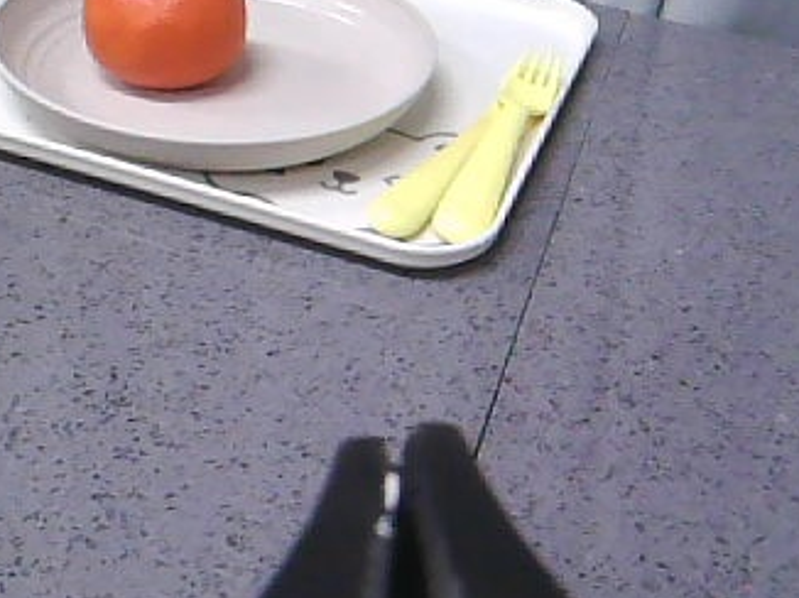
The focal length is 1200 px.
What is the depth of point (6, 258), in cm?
43.6
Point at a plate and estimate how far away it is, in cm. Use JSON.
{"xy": [337, 62], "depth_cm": 58.8}
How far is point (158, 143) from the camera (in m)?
0.46
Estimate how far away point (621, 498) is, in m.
0.37
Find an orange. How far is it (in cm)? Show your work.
Location: (162, 6)
Edges: (84, 15), (246, 15)
Span in the image = 246 − 84 = 162 px
True span ≈ 6.8 cm
Distance = focal length × true span ÷ span in the image = 1200 × 6.8 ÷ 162 = 50.4 cm
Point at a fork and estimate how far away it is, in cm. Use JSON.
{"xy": [466, 209], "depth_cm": 47.1}
